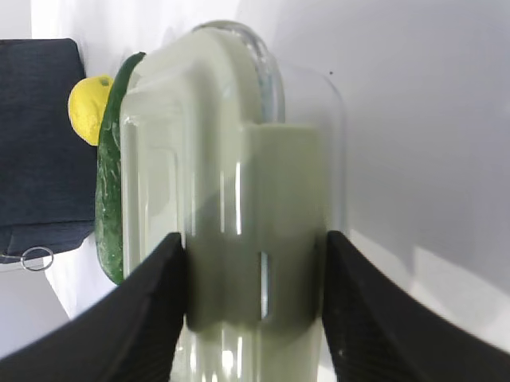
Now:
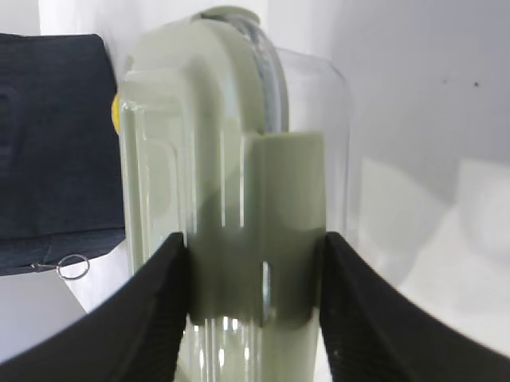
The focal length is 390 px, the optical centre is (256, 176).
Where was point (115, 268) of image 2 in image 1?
[85, 265]
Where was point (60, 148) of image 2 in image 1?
[26, 143]
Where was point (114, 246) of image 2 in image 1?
[80, 240]
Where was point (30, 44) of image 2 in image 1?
[6, 46]
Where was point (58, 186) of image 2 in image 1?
[22, 179]
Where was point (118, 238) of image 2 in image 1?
[82, 232]
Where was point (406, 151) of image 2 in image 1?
hidden
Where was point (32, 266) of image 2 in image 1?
out of view
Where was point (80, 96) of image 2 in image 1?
[50, 96]
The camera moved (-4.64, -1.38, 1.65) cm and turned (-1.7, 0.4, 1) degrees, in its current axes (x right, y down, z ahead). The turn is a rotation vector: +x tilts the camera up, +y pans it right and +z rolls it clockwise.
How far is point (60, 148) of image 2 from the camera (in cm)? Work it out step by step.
Same point in image 1: (26, 143)
Lens distortion: small
Without the rotation = (26, 143) rotated by (1.7, -0.4, -1) degrees = (21, 135)
Parallax in x = 21 - 60 = -39 px
Pixels from centre = 21 - 256 = -235 px
Depth = (focal length * move right - pixels from centre * move ahead) / parallax = (390 * (-4.64) - (-235) * 1.65) / (-39) = (-1809.6 - (-387.75)) / (-39) = -1421.85 / (-39) = 36.5 cm
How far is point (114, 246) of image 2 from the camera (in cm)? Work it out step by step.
Same point in image 1: (80, 240)
Lens distortion: small
Without the rotation = (80, 240) rotated by (1.7, -0.4, -1) degrees = (79, 231)
Parallax in x = 79 - 114 = -35 px
Pixels from centre = 79 - 256 = -177 px
Depth = (focal length * move right - pixels from centre * move ahead) / parallax = (390 * (-4.64) - (-177) * 1.65) / (-35) = (-1809.6 - (-292.05)) / (-35) = -1517.55 / (-35) = 43.4 cm
